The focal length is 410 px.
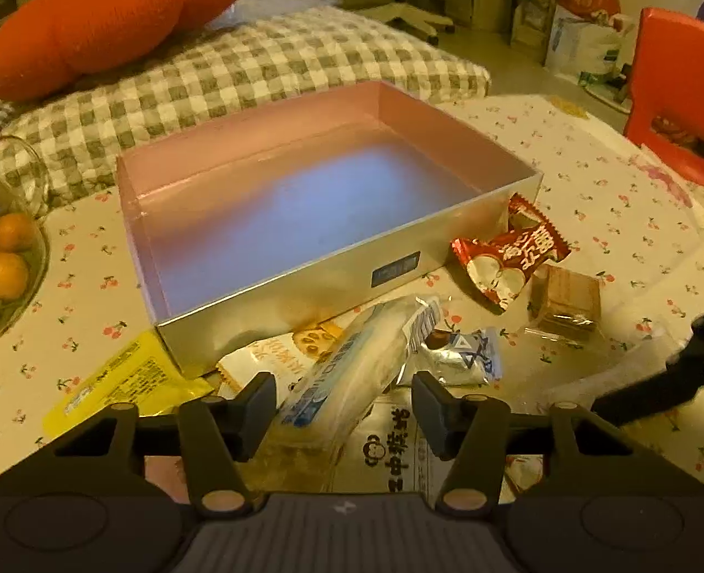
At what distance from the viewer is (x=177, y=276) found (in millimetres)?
250

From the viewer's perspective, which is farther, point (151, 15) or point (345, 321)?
point (151, 15)

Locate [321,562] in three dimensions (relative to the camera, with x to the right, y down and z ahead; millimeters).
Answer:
(-4, 37, 46)

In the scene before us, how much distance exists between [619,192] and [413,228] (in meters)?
0.256

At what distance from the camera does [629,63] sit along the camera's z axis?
1222 millimetres

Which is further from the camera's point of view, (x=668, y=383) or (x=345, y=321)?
(x=345, y=321)

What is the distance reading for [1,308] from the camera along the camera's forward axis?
22.3 cm

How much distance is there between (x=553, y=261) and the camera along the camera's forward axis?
259 millimetres

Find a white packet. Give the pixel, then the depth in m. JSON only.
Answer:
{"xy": [391, 456], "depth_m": 0.154}

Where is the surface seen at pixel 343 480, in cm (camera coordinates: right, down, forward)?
(-0.3, 7.4, 14.4)

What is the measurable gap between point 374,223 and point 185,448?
0.756 ft

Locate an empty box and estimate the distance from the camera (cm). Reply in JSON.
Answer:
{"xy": [347, 269], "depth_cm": 20.3}

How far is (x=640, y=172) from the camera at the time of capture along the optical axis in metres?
0.344

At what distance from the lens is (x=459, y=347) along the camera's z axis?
0.193m

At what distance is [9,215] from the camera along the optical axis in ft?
0.769

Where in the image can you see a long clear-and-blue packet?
[358, 368]

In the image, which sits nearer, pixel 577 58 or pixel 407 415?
pixel 407 415

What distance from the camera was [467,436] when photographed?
82 millimetres

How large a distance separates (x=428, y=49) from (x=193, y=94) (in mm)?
277

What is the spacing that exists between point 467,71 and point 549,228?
0.310m
